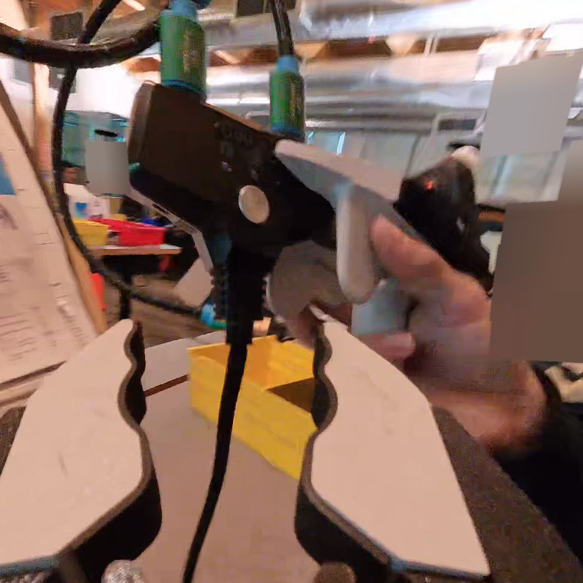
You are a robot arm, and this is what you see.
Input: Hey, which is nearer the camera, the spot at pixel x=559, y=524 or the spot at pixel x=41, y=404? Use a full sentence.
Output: Of the spot at pixel x=559, y=524 and the spot at pixel x=41, y=404, the lower depth value goes to the spot at pixel x=41, y=404.
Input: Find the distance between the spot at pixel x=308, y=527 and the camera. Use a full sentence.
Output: Seen from the camera, the spot at pixel x=308, y=527 lies at a depth of 6.9 cm.
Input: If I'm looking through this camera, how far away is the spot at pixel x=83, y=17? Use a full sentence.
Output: From the viewpoint of this photo, the spot at pixel x=83, y=17 is 481.9 cm away.
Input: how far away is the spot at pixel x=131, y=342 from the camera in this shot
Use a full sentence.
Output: The estimated depth of the spot at pixel x=131, y=342 from the camera is 10.6 cm.
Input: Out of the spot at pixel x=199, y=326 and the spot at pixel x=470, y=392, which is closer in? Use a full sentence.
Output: Of the spot at pixel x=199, y=326 and the spot at pixel x=470, y=392, the camera is closer to the spot at pixel x=470, y=392.
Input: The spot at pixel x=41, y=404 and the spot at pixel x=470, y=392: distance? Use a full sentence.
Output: In the real scene, the spot at pixel x=41, y=404 and the spot at pixel x=470, y=392 are separated by 20.0 cm, point to point.
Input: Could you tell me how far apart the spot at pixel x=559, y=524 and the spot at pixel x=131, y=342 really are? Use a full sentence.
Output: Measured in 3D, the distance from the spot at pixel x=559, y=524 to the spot at pixel x=131, y=342 is 25.5 cm.
